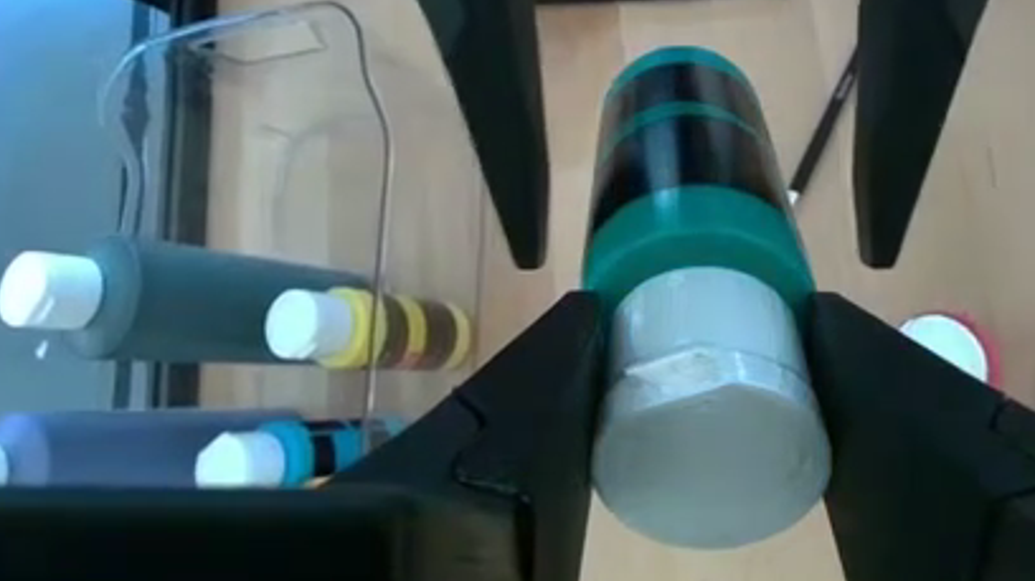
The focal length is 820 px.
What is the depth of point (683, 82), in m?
0.15
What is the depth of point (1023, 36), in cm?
32.9
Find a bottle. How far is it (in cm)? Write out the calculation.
Location: (148, 300)
Endpoints: (180, 362), (185, 246)
Size in the image = sqrt((185 - 180)^2 + (362 - 246)^2) = 116 px
True size: about 4.8 cm
Distance = focal length * true size / size in the image = 820 * 4.8 / 116 = 33.9 cm
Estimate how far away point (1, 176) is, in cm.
205.4
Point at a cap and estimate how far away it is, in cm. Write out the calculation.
Location: (52, 282)
Endpoints: (50, 254), (50, 328)
Size in the image = 328 - 254 = 74 px
True size: about 2.7 cm
Distance = focal length * true size / size in the image = 820 * 2.7 / 74 = 29.9 cm
